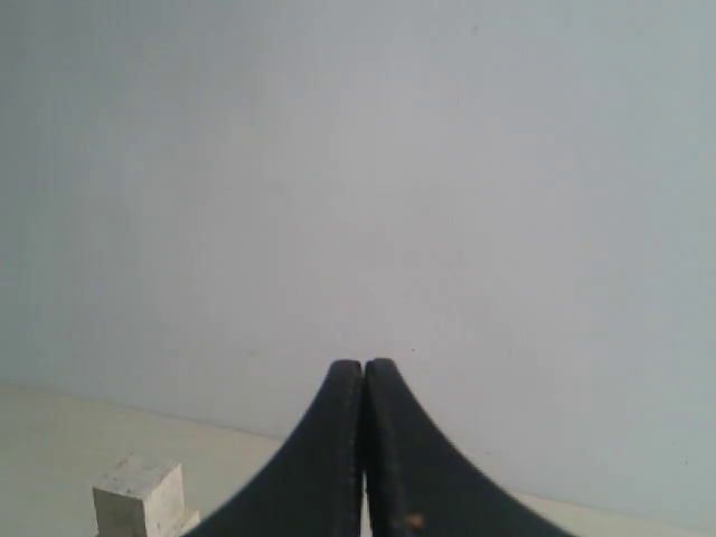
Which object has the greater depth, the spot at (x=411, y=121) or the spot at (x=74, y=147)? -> The spot at (x=74, y=147)
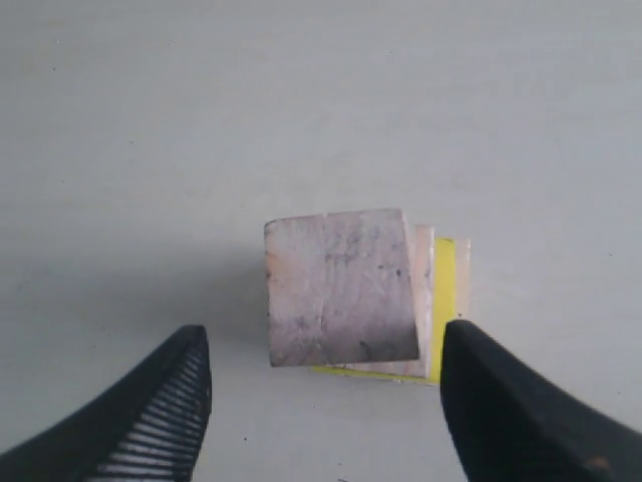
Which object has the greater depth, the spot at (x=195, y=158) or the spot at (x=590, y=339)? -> The spot at (x=195, y=158)
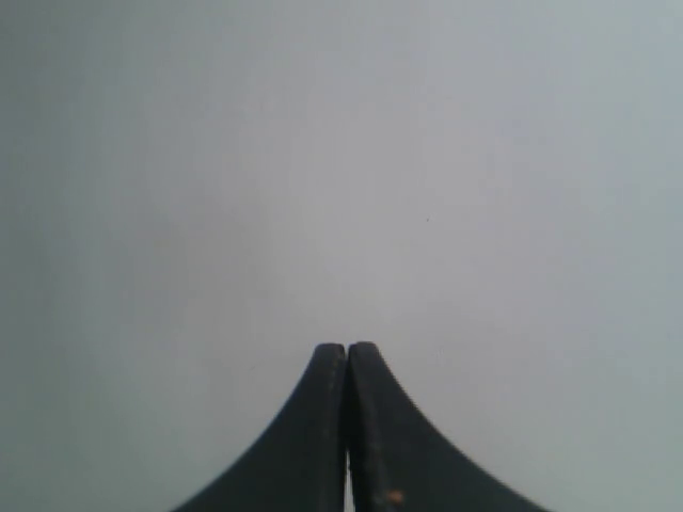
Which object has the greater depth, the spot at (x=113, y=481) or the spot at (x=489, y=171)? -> The spot at (x=113, y=481)
